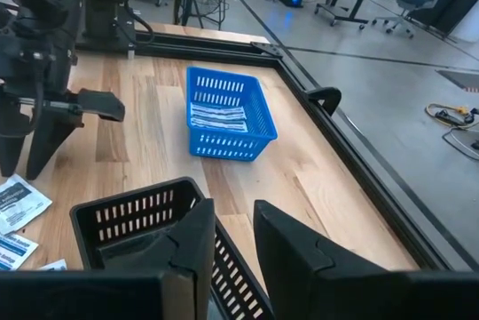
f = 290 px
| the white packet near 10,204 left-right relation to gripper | left |
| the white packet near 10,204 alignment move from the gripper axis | left: 20.5 cm and down: 8.4 cm |
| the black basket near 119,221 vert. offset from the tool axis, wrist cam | down: 8.9 cm |
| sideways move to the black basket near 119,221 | left: 9.1 cm |
